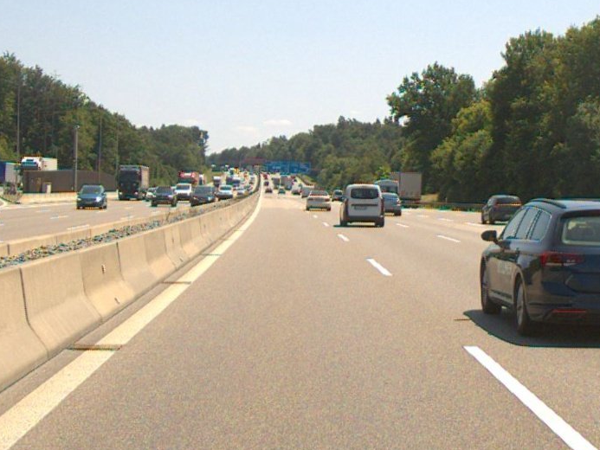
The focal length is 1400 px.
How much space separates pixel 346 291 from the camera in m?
21.9

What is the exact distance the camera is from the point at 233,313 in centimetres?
1806

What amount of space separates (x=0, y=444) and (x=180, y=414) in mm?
1581

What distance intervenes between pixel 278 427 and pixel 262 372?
2.94 m

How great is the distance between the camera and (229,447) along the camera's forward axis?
8552mm

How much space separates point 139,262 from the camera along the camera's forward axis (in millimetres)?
22038

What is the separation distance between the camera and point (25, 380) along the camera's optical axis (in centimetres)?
1134

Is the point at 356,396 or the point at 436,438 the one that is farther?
the point at 356,396

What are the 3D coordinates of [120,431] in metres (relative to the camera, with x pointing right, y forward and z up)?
(-1.16, 9.12, -1.27)

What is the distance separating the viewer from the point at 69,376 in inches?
463

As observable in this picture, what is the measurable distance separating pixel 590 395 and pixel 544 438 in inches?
83.2

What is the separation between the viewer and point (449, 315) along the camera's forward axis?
698 inches

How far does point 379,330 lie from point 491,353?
7.92 feet

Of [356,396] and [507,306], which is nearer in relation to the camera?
[356,396]

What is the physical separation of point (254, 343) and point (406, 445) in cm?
586

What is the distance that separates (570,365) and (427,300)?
7.43 meters

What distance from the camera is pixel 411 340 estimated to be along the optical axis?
578 inches

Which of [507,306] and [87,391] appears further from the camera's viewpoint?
[507,306]

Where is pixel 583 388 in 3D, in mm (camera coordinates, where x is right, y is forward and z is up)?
(2271, 11189, -1250)

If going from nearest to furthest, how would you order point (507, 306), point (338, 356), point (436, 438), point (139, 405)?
point (436, 438) < point (139, 405) < point (338, 356) < point (507, 306)

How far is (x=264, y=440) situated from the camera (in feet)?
28.7

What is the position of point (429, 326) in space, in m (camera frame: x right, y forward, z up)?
(1.50, 16.23, -1.12)

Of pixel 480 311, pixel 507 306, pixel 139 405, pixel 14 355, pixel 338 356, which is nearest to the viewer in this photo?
pixel 139 405
